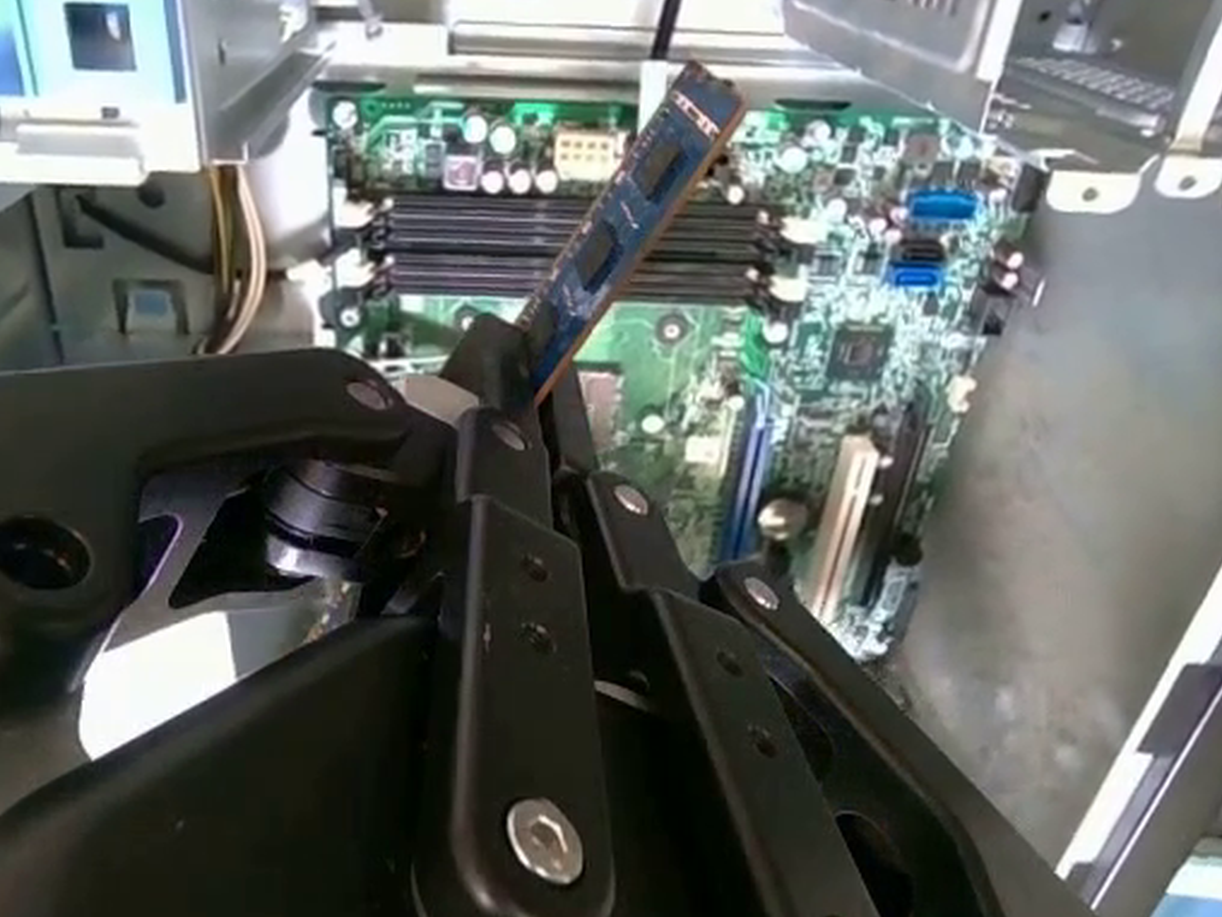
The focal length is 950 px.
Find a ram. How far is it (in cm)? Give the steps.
Pixel: (631, 196)
Endpoints: (529, 373), (718, 83)
Size in the image = √((718 − 529)² + (373 − 83)²) = 346 px
Real size ≈ 5.0 cm
Depth = focal length × real size ÷ size in the image = 950 × 5.0 ÷ 346 = 13.7 cm
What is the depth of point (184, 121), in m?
0.17
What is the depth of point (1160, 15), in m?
0.28
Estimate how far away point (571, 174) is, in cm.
31.5
